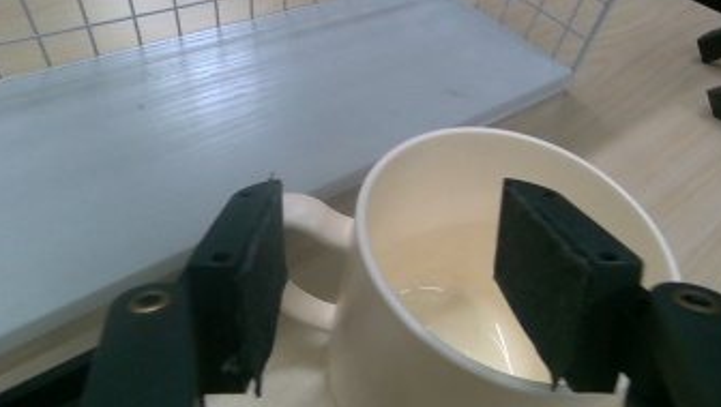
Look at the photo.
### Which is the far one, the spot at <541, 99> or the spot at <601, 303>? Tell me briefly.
The spot at <541, 99> is the more distant one.

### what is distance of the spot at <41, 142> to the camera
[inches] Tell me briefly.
Depth: 8.5 inches.

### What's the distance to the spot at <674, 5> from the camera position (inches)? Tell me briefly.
The spot at <674, 5> sits about 18.2 inches away.

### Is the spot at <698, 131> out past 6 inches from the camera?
Yes.

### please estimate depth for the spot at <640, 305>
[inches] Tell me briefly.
2.8 inches or so.

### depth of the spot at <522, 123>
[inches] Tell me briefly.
I'd estimate 11.9 inches.

